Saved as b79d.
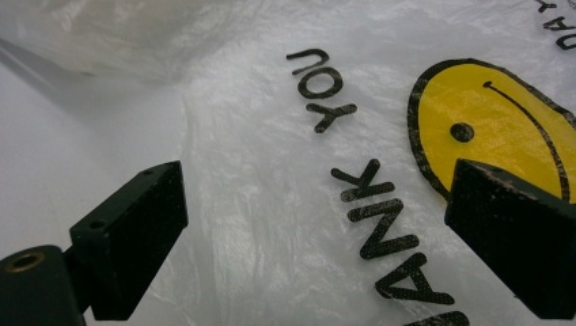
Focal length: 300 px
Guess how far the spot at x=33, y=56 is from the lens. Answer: 24.3 centimeters
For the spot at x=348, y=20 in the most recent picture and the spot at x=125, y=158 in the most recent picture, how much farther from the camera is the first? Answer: 3.3 centimeters
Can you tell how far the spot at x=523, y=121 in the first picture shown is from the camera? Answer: 15.8 centimeters
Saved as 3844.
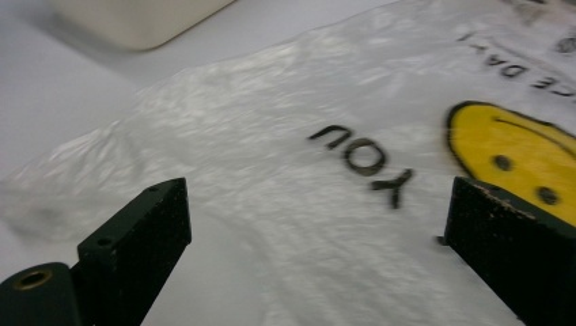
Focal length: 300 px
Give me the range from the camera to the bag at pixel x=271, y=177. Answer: 18.5 centimeters
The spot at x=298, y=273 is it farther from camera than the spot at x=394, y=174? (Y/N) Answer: N
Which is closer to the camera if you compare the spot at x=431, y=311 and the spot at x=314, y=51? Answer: the spot at x=431, y=311
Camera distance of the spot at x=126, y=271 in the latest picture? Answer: 6.3 centimeters
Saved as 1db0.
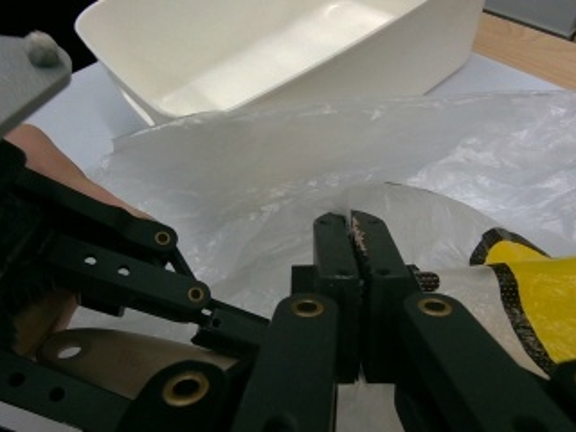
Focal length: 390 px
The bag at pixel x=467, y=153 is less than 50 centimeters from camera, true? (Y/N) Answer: Y
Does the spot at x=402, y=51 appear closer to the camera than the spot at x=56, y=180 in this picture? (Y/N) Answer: N
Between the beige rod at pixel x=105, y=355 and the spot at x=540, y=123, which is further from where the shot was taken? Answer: the spot at x=540, y=123
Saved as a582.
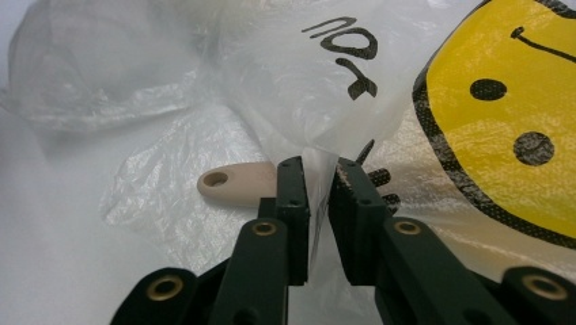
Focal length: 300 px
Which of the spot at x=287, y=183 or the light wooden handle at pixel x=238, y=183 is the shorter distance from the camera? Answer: the spot at x=287, y=183
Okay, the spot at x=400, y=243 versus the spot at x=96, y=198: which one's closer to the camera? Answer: the spot at x=400, y=243
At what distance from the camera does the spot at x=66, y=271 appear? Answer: 14.0 centimeters
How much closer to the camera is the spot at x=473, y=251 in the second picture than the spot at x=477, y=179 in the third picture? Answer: 15.1 centimeters
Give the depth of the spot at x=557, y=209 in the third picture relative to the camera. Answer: 21.4 centimeters
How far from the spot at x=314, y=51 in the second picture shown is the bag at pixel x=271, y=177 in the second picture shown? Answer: 13.4 centimeters
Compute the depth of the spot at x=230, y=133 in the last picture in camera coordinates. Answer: 17.0 centimeters
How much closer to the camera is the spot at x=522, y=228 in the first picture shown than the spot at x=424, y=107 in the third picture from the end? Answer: 14.5 centimeters
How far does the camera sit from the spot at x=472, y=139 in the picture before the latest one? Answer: 24.2 centimeters
